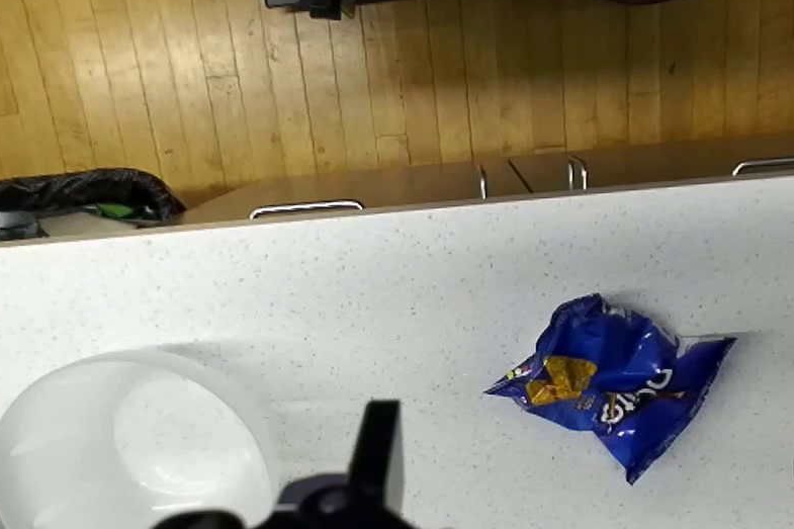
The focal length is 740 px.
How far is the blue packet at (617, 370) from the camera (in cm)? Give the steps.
Physical span: about 12.6 cm
Opposite edges: (548, 326), (692, 417)
Span in the image = sqrt((692 - 548)^2 + (417 - 326)^2) = 170 px
Distance from the camera = focal length * physical span / span in the image = 740 * 12.6 / 170 = 54.8 cm
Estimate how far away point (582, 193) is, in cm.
54.6
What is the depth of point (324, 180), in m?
1.305
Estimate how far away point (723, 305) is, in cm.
56.9
